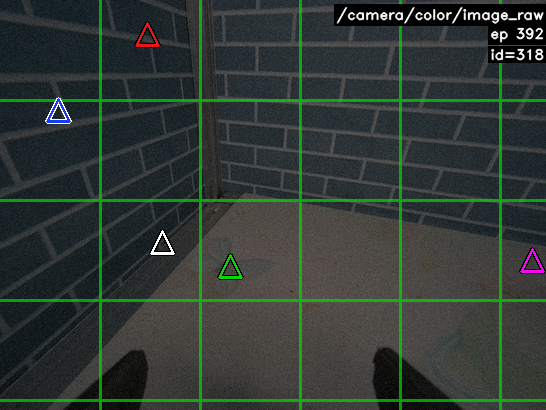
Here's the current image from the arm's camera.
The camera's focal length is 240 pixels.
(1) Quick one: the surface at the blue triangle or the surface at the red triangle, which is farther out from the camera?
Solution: the surface at the red triangle
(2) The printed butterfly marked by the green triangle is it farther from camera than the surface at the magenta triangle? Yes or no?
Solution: no
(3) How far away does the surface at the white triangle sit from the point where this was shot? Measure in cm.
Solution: 42.4cm
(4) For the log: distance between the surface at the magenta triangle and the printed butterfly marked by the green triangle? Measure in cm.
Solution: 45.8cm
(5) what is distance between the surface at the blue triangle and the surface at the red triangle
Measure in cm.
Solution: 16.7cm
